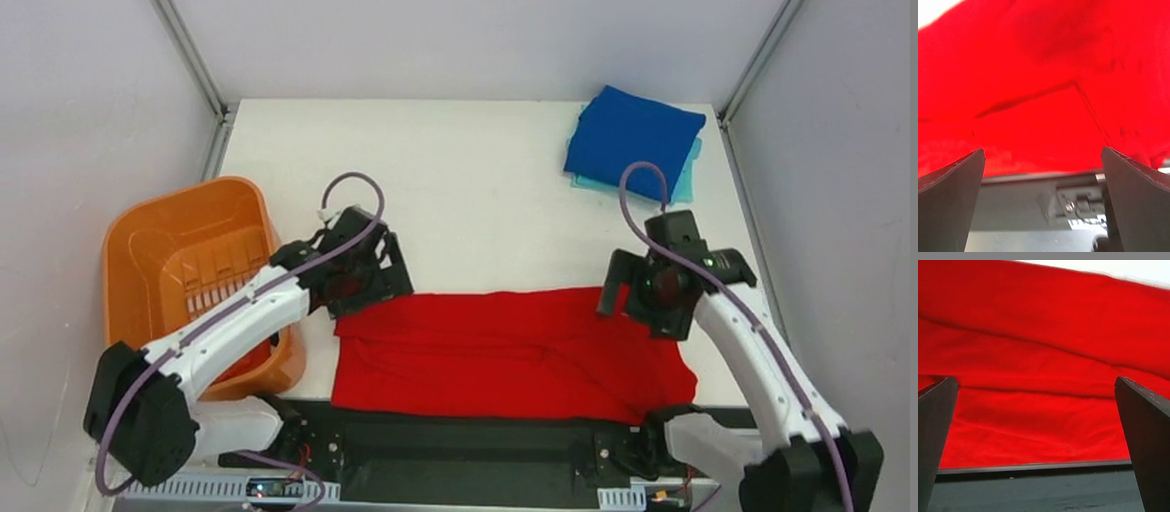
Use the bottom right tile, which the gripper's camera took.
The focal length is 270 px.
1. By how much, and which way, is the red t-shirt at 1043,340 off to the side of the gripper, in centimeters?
right by 1.1 centimeters
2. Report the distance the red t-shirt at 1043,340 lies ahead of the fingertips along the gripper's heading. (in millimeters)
73 millimeters
